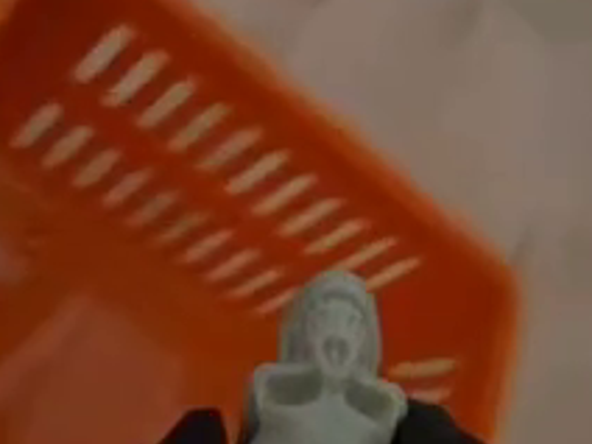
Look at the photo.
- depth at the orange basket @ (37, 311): 180 millimeters
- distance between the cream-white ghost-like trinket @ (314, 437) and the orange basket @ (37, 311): 102 millimeters
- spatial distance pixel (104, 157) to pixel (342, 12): 104 millimeters
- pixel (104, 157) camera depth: 184 millimeters
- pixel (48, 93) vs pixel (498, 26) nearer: Pixel (48, 93)
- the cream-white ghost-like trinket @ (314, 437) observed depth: 94 millimeters
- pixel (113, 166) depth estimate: 184 millimeters
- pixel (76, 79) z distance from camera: 169 millimeters
